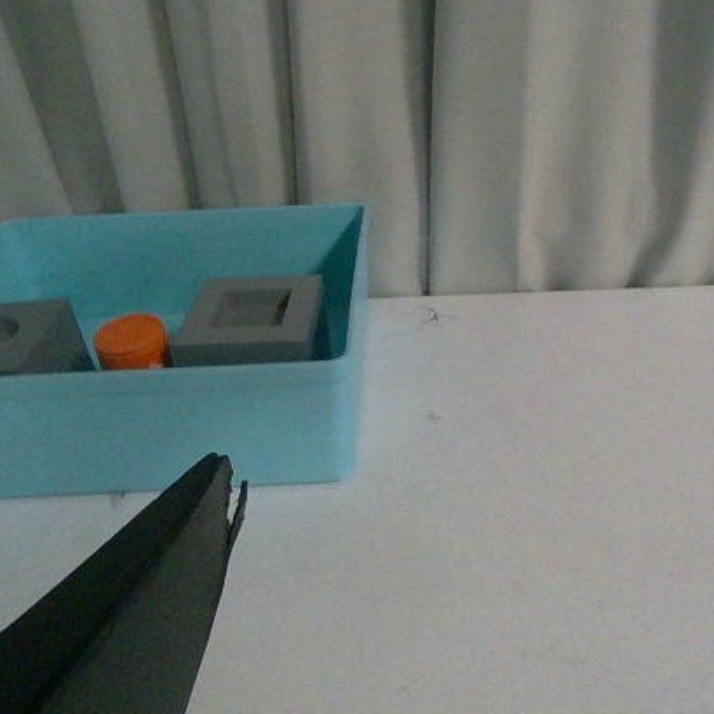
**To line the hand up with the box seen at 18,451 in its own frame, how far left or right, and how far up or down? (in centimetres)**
left by 25.9cm / down by 21.9cm

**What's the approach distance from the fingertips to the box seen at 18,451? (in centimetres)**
24.1cm

